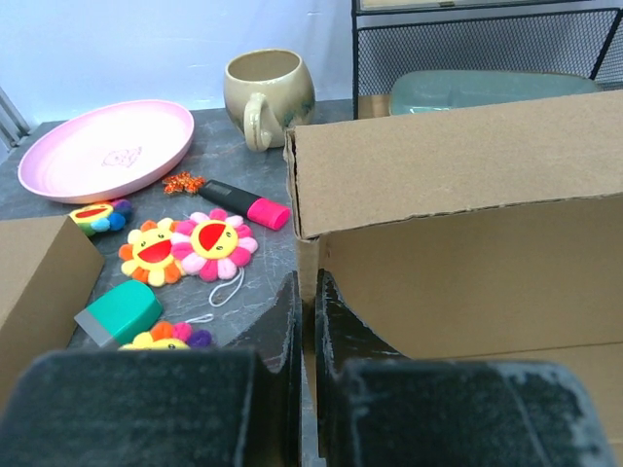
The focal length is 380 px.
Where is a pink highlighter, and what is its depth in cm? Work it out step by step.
Position in the image: (263, 211)
Edges: (239, 214), (248, 191)
Span in the image = sqrt((248 - 239)^2 + (214 - 191)^2) = 25 px
Real span: about 2.5 cm
Distance = focal length * real span / span in the image = 380 * 2.5 / 25 = 38.0 cm
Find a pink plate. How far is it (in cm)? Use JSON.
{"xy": [104, 155], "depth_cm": 46.6}
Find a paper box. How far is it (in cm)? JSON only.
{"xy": [463, 228], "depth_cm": 17.5}
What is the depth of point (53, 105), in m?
0.567
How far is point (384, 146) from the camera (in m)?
0.124
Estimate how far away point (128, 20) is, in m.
0.482
